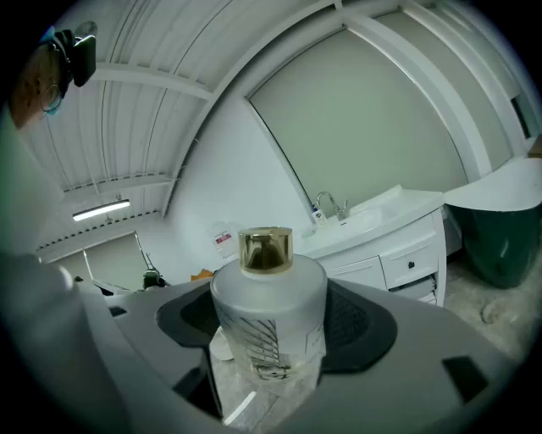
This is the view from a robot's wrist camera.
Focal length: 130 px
* **camera range gap the sink worktop located at (382, 212) over the bottle located at (268, 314):** 0.6 metres
* **depth reading for the surface at (313, 126):** 1.1 metres
* **the surface at (212, 207) camera range:** 1.9 metres
* **the surface at (235, 108) z-depth:** 1.3 metres
* **the surface at (290, 164) distance from lens:** 1.3 metres
